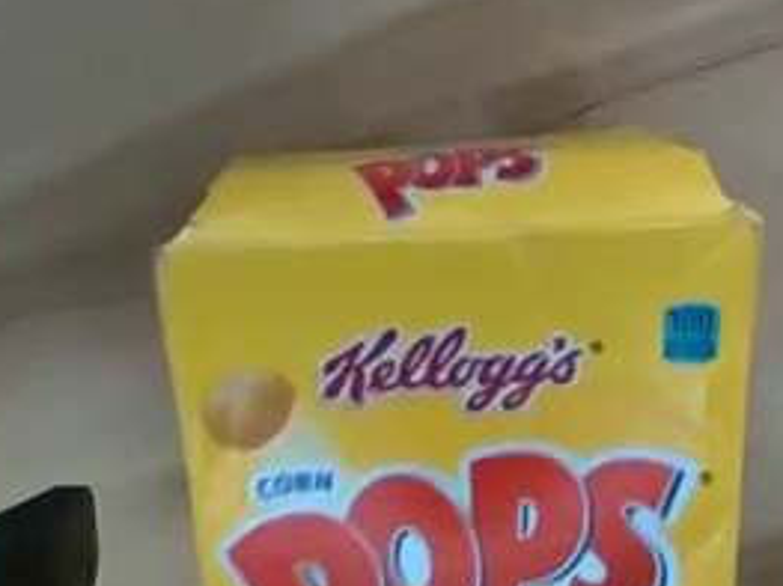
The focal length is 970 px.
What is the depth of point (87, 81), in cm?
15.2
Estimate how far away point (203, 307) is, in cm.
12.0
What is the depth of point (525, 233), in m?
0.117
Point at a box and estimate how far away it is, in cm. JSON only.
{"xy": [459, 495], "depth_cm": 12.7}
